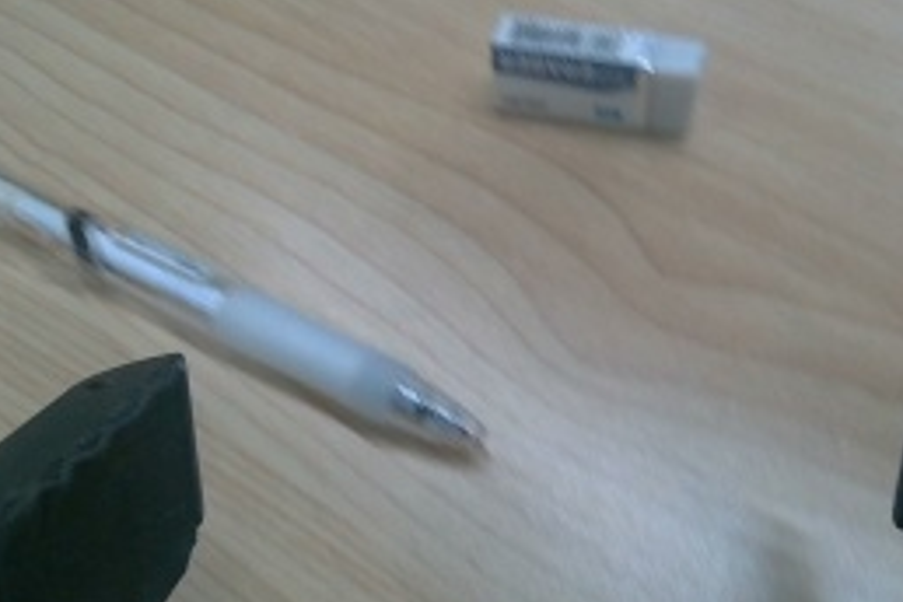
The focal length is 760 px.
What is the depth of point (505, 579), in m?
0.12
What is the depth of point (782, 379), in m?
0.14
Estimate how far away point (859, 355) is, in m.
0.14
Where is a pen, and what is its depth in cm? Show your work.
Location: (253, 327)
Edge pixels: (186, 317), (210, 266)
Span in the image = sqrt((210 - 186)^2 + (317 - 266)^2) = 56 px
Physical span: about 1.1 cm
Distance = focal length * physical span / span in the image = 760 * 1.1 / 56 = 14.9 cm
